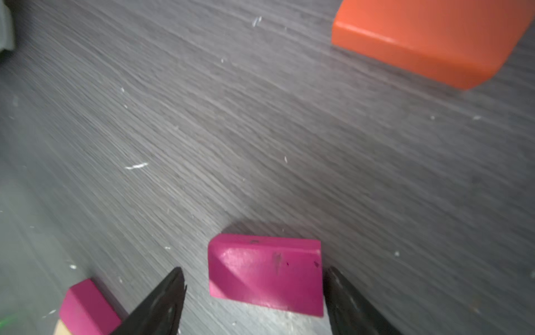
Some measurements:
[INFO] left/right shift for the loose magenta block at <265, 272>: Right by 0.3 centimeters.
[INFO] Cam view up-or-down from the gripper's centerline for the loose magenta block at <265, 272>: Up.
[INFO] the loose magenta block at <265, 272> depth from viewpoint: 8.4 centimeters.
